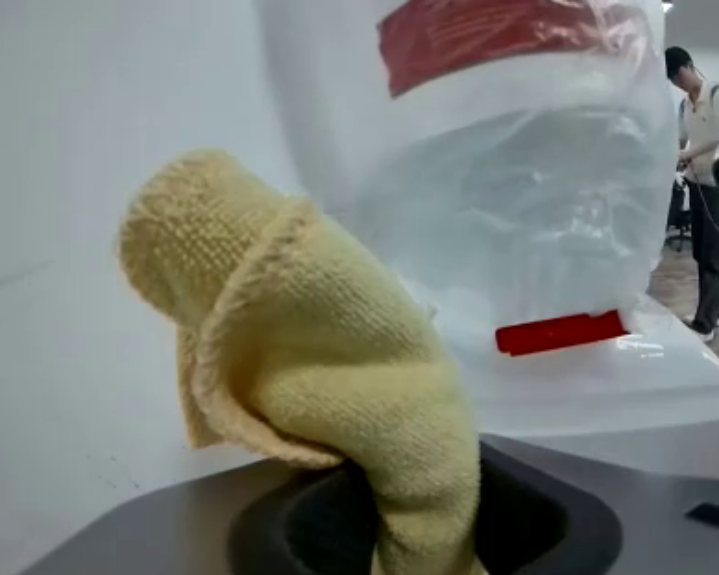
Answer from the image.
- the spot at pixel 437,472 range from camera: 6 cm
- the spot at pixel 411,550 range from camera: 6 cm
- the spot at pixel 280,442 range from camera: 7 cm
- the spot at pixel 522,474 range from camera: 6 cm
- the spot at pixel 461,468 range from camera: 6 cm
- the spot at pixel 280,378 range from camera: 6 cm
